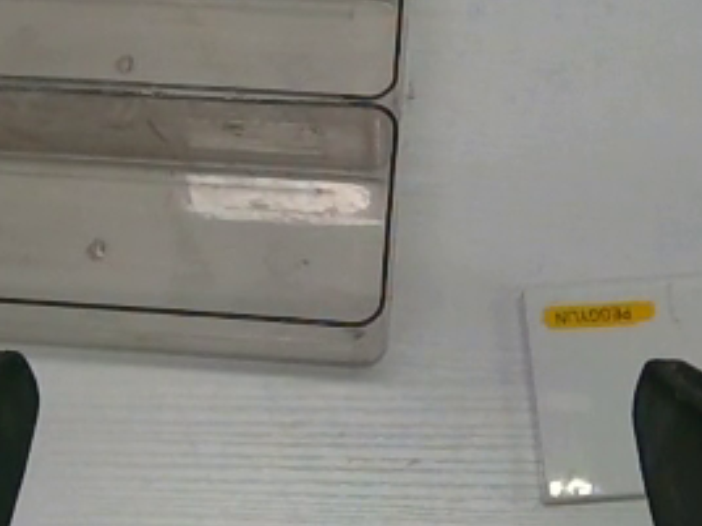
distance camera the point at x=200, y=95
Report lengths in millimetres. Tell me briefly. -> Looking through the camera, the point at x=200, y=95 is about 346 millimetres away.
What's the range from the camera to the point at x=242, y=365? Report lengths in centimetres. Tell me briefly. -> The point at x=242, y=365 sits 37.4 centimetres from the camera.
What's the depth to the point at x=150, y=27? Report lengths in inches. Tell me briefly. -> The distance between the lens and the point at x=150, y=27 is 16.6 inches.
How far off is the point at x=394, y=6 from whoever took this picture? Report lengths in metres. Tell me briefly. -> The depth of the point at x=394, y=6 is 0.419 metres.
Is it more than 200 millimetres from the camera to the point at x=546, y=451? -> Yes.
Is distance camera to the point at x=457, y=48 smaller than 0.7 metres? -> Yes.
